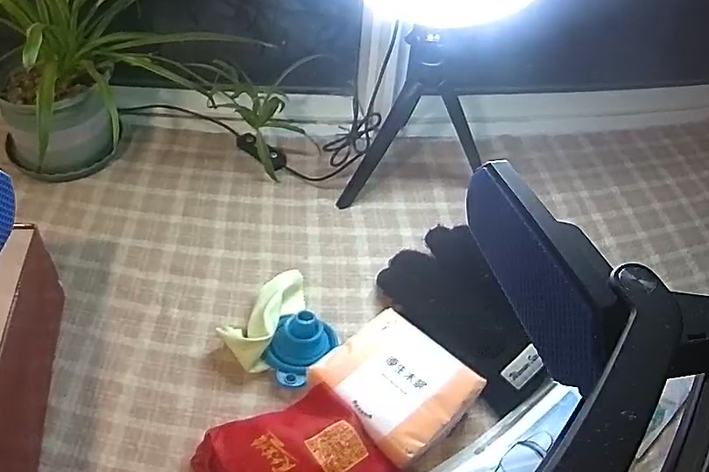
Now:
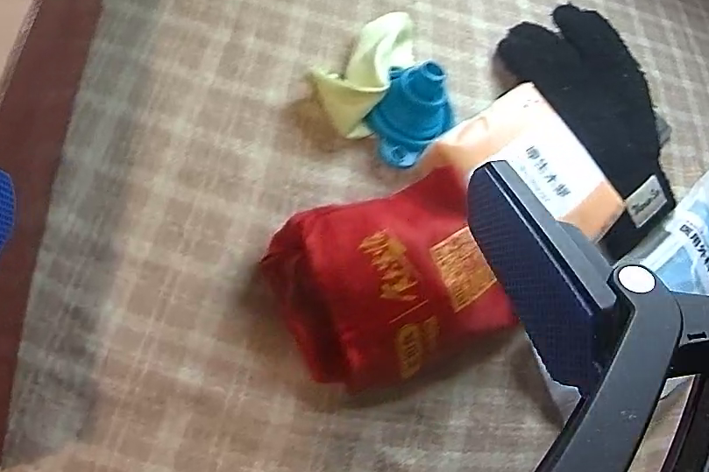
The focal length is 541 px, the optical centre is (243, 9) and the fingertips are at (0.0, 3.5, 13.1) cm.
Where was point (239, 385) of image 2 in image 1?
out of view
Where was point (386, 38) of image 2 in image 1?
[275, 295]
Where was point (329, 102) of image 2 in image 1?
[234, 349]
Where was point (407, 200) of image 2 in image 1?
[294, 409]
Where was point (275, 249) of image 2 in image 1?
[199, 452]
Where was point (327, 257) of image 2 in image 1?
[230, 454]
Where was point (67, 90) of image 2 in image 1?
[46, 358]
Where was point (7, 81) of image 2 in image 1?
[2, 353]
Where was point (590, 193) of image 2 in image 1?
[448, 381]
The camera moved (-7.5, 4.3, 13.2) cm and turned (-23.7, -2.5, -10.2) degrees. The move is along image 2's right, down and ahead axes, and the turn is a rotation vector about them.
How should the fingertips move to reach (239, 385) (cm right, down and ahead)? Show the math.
Match in image 1: out of view, so can't triangulate
Depth by eye ~ 21.6 cm
Right of the camera ~ -0.2 cm
Down from the camera ~ 18.3 cm
From the fingertips = (right, down, depth) - fingertips = (-0.2, 18.3, 21.6) - (0.0, 3.5, 13.1) = (-0.2, 14.8, 8.5) cm
Between the fingers? no
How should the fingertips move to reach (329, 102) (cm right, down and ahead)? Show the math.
Match in image 1: (234, 349)
Lens distortion: too large to triangulate
Depth by eye ~ 31.4 cm
Right of the camera = (x - centre x) * depth / focal length = (329 - 243) * 31.4 / 541 = 5.0 cm
Down from the camera = (y - centre y) * depth / focal length = (102 - 9) * 31.4 / 541 = 5.4 cm
From the fingertips = (right, down, depth) - fingertips = (5.0, 5.4, 31.4) - (0.0, 3.5, 13.1) = (5.0, 1.9, 18.3) cm
Between the fingers? no
